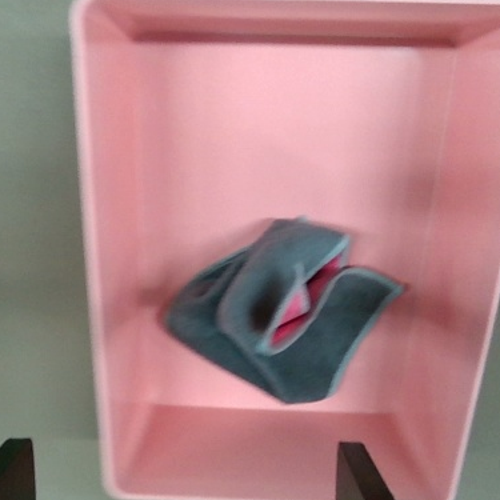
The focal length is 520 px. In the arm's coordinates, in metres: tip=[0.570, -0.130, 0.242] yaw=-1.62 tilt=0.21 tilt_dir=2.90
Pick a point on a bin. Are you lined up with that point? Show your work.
Bin: at (95, 279)
Going straight down, the gripper lands at: (220, 241)
Error right in the image ≈ -0.070 m
Error up in the image ≈ 0.004 m
Image right, in the arm's axes = (cos(yaw), sin(yaw)) = (cos(-1.62), sin(-1.62)) = (-0.049, -0.999)
Image up, in the arm's axes = (-sin(yaw), cos(yaw)) = (0.999, -0.049)
Move = error right · image right + error up · image up = -0.070 · (-0.049, -0.999) + 0.004 · (0.999, -0.049) = (0.007, 0.070) m
New position = tip + move = (0.570, -0.130) + (0.007, 0.070) = (0.577, -0.060) m
Distance to move = √(0.007² + 0.070²) = 0.070 m
Lined up (within 0.02 m)? 0.070 ≥ 0.02, so no
